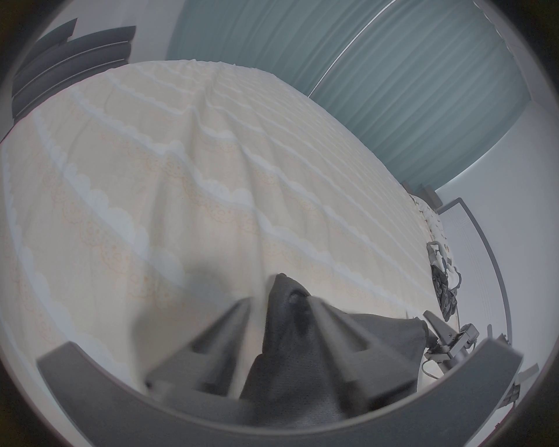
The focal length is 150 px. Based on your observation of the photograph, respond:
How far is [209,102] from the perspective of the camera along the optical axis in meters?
0.188

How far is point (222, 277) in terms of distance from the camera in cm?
9.5

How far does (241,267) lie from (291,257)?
0.047 metres

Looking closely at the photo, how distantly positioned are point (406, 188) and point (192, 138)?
1924 mm

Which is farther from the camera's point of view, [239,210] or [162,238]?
[239,210]

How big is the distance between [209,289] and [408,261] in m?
0.449

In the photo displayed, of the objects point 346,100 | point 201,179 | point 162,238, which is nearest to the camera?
point 162,238

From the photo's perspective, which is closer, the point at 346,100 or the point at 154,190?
the point at 154,190

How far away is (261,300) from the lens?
99 millimetres

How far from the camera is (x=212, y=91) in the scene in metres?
0.213

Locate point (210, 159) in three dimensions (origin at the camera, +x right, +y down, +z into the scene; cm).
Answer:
(-6.7, -6.4, 13.4)

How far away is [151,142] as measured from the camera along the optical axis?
0.347 feet

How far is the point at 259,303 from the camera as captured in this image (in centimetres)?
9.7

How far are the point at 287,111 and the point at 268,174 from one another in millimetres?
319

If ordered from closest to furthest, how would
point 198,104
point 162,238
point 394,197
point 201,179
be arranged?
1. point 162,238
2. point 201,179
3. point 198,104
4. point 394,197

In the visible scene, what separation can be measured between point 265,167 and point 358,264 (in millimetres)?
175

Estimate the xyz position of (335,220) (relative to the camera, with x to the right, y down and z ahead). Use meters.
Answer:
(0.078, -0.004, 0.202)

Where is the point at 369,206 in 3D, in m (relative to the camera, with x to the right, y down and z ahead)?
(0.201, -0.039, 0.307)

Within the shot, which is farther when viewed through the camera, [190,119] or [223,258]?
[190,119]

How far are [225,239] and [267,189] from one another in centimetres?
7.5

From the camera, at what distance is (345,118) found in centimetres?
110.6

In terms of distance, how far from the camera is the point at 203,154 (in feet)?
0.433

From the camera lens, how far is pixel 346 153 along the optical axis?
43.9 centimetres
